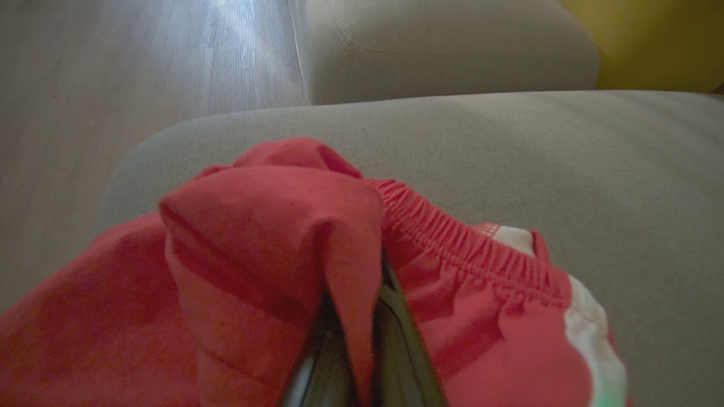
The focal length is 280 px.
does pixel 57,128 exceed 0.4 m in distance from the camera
Yes
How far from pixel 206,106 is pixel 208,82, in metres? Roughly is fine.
0.15 m
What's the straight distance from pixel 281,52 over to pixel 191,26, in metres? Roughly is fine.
0.45 m
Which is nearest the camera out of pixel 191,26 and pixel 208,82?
Pixel 208,82
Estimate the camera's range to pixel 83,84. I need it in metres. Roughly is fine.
0.89 m
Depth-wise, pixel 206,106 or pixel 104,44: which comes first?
Pixel 206,106
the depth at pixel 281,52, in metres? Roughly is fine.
1.16 m
